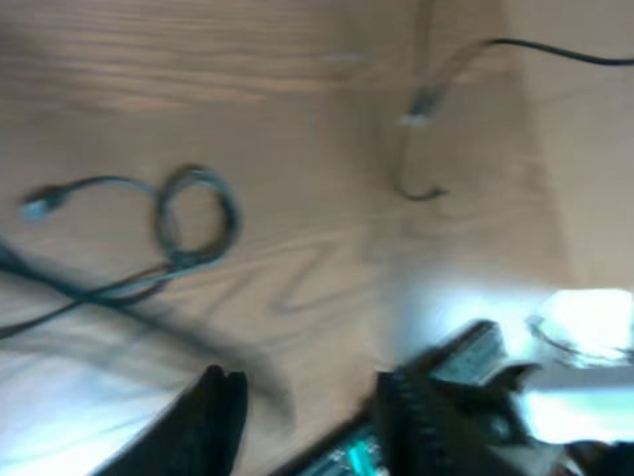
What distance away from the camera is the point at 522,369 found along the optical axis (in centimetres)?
46.4

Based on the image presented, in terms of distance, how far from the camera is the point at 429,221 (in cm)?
63.8

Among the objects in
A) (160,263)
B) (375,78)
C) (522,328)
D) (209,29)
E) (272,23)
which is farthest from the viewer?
(522,328)

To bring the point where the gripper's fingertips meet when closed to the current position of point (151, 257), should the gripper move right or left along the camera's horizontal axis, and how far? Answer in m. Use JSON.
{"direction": "left", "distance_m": 0.147}

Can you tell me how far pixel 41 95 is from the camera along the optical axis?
345mm

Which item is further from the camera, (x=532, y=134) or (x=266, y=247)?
(x=532, y=134)

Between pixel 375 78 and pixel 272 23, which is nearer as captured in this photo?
pixel 272 23

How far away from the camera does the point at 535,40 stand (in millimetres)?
858

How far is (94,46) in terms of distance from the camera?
1.230 ft

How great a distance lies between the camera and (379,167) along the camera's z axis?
58.4cm

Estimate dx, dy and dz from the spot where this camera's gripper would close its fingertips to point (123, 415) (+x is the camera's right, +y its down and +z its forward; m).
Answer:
(-0.160, 0.115, 0.260)

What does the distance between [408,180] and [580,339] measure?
2862 mm

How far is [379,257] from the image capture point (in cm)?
56.4

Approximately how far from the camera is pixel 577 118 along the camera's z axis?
83.8cm

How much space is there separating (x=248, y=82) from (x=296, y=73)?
0.233 feet

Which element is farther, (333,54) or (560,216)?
(560,216)

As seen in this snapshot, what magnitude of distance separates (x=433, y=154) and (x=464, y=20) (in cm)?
29.5

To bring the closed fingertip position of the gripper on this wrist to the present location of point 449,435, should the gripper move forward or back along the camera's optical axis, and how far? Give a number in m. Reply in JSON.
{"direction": "back", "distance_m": 0.031}

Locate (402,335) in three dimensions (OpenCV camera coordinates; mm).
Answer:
(113, 129, 572)

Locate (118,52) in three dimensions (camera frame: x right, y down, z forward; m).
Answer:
(-0.182, -0.170, 0.387)

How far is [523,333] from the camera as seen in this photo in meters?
0.766

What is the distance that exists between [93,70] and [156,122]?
6.6 cm

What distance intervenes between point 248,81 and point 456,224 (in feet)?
1.278

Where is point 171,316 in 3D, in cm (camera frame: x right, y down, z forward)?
(-13.3, 7.2, 38.9)

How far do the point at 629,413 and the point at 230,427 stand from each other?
0.406m

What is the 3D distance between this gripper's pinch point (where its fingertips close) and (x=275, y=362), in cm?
37.1

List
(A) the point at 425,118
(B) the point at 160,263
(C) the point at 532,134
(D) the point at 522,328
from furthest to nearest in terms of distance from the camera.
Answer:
(C) the point at 532,134 > (D) the point at 522,328 > (A) the point at 425,118 > (B) the point at 160,263
